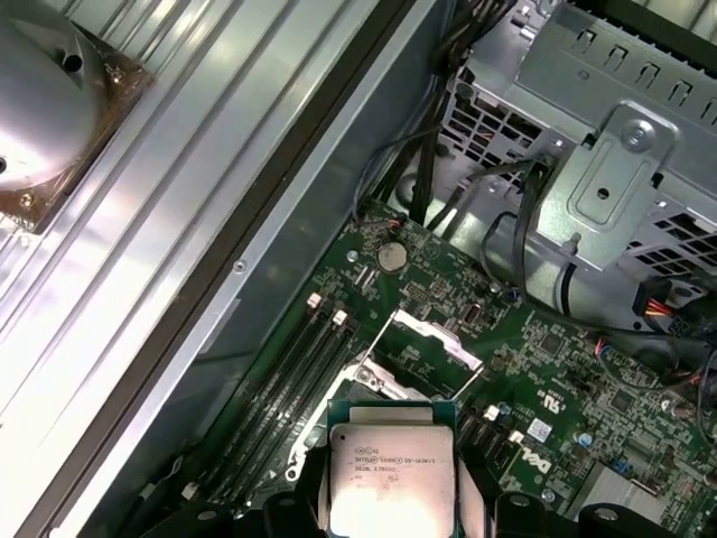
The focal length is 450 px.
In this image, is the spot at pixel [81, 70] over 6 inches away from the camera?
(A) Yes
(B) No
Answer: (A) Yes
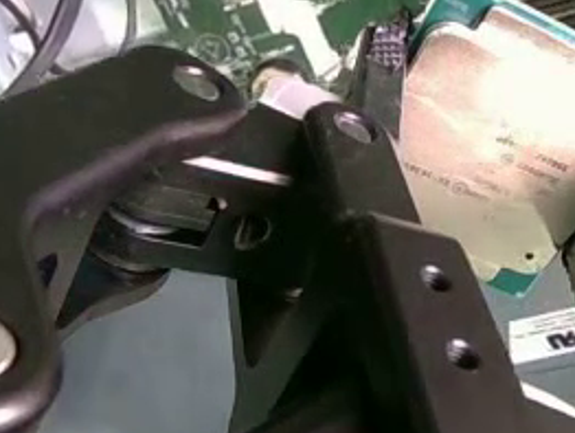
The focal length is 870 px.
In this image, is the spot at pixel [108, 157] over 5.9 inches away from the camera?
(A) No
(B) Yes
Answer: (A) No
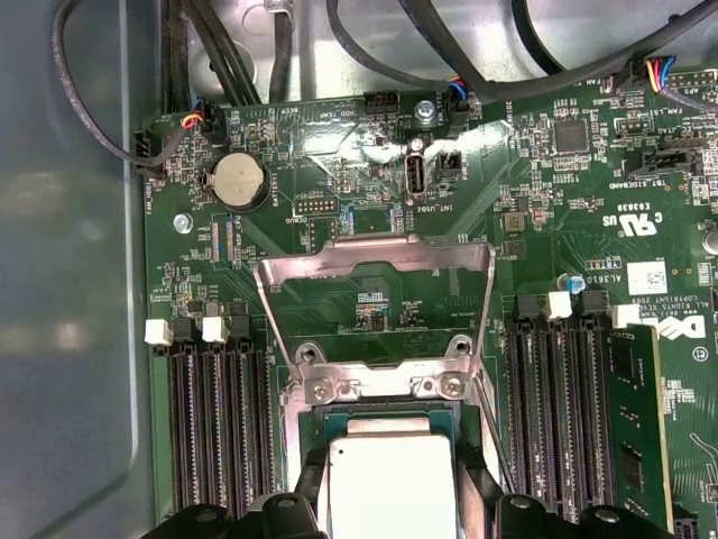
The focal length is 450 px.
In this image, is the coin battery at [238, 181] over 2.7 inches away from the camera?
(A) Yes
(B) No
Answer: (A) Yes
